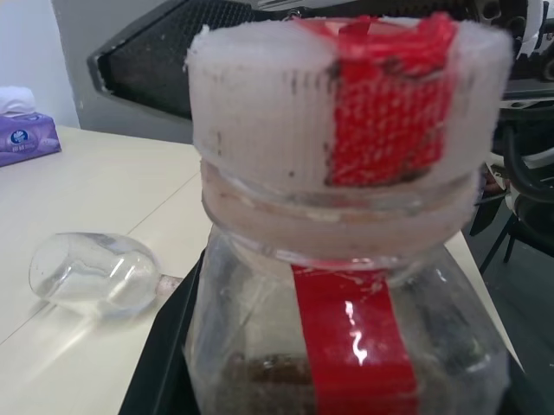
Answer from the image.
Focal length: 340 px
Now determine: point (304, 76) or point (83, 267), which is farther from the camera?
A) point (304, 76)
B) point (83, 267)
B
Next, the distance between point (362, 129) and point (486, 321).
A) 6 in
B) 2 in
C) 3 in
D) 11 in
B
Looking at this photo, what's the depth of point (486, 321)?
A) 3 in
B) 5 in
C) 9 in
A
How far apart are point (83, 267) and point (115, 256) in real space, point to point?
1 in.
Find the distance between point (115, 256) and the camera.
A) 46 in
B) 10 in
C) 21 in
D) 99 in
B
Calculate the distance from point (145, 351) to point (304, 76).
2 in.
